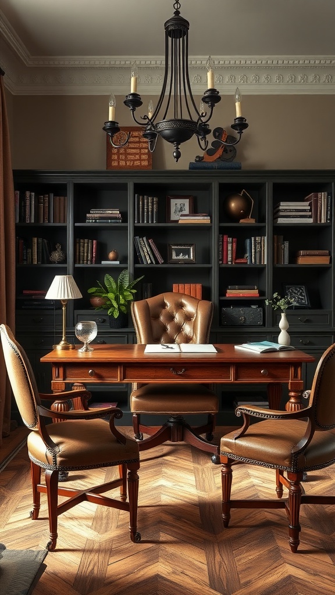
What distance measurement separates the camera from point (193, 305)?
12.5 ft

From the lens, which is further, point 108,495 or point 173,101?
point 173,101

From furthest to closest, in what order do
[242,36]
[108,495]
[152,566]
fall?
1. [242,36]
2. [108,495]
3. [152,566]

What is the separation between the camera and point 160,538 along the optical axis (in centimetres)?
235

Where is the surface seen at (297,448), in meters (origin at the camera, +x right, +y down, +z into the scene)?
(0.59, 0.68, 2.22)

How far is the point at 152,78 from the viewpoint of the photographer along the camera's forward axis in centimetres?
452

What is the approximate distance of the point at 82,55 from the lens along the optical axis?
438 centimetres

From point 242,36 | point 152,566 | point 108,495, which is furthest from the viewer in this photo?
point 242,36

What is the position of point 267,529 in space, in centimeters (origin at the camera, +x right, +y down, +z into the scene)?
(49, 115, 244)

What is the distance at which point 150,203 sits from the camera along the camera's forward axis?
429cm

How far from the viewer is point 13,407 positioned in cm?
425

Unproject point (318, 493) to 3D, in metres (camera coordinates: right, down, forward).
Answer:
(0.87, 1.14, 2.86)

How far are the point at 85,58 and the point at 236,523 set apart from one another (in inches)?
155

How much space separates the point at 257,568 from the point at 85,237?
325 centimetres

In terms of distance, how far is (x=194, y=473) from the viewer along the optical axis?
3166 millimetres

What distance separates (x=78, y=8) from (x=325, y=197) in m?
2.44

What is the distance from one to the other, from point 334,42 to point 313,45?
164 millimetres

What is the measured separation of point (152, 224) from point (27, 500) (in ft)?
7.88

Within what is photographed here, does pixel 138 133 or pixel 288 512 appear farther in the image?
pixel 138 133

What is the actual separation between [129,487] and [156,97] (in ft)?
11.6

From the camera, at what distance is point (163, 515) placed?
2.59 metres

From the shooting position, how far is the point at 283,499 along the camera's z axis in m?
2.62

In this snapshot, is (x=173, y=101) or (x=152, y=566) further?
(x=173, y=101)
